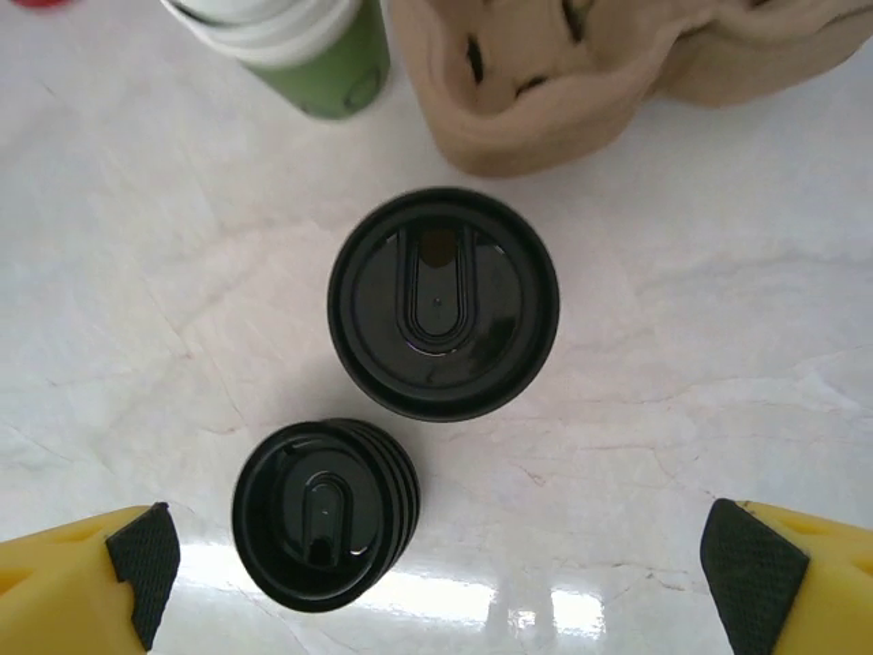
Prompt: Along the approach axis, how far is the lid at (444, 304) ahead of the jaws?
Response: 11.0cm

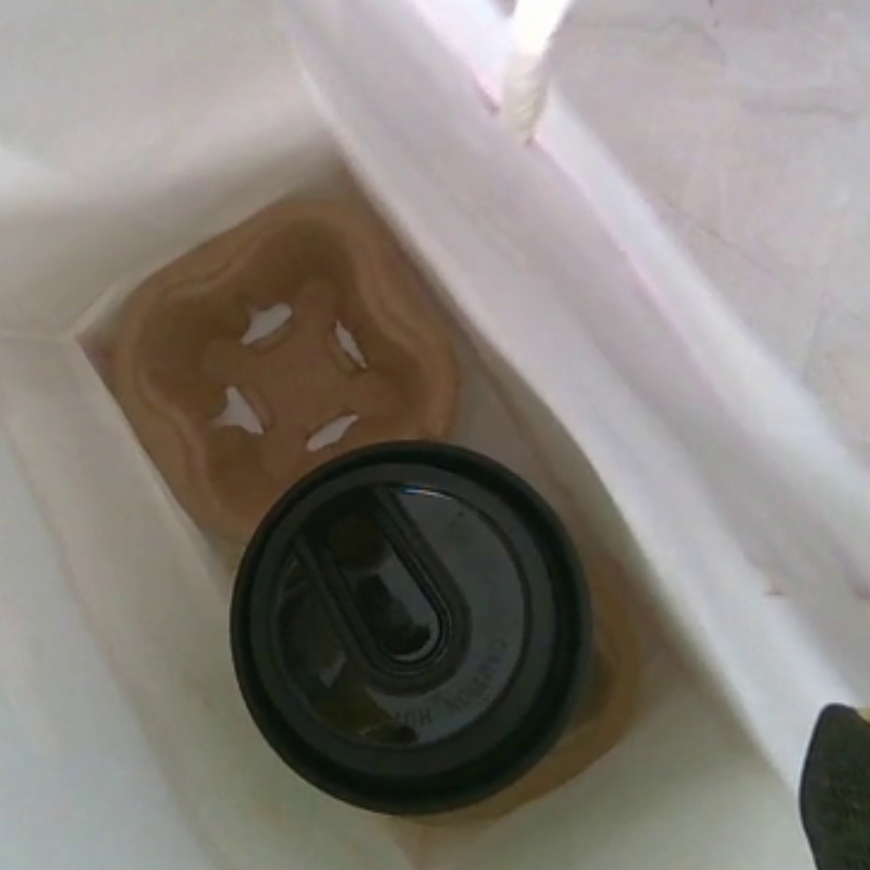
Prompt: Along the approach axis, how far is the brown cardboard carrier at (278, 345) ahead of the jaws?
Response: 25.7cm

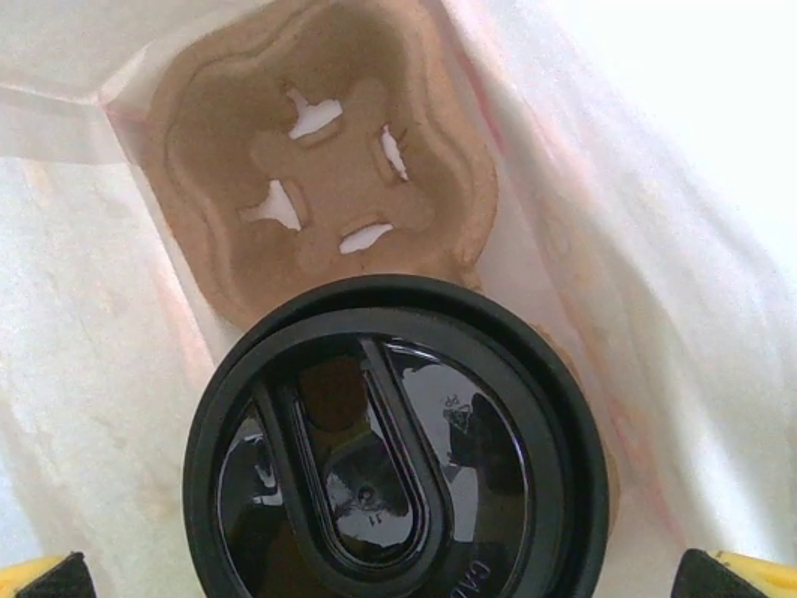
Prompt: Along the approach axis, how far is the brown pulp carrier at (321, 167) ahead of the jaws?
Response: 16.2cm

